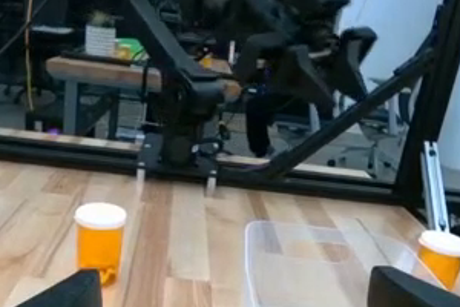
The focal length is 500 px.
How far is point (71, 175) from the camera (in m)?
0.749
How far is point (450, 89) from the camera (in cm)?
72.7
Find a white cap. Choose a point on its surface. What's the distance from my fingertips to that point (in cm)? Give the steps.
Where the fingertips would meet: pixel (241, 292), depth ≈ 11.0 cm
White cap: pixel (97, 215), depth ≈ 45.9 cm
Ahead = object depth − fingertip depth = 45.9 − 11.0 = 34.9 cm
Right of the fingertips ≈ -10.1 cm
Down from the fingertips ≈ -0.9 cm
Straight-line distance = √(ahead² + right² + down²) = √(34.9² + (-10.1)² + (-0.9)²) = 36.3 cm
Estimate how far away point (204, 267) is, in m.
0.526
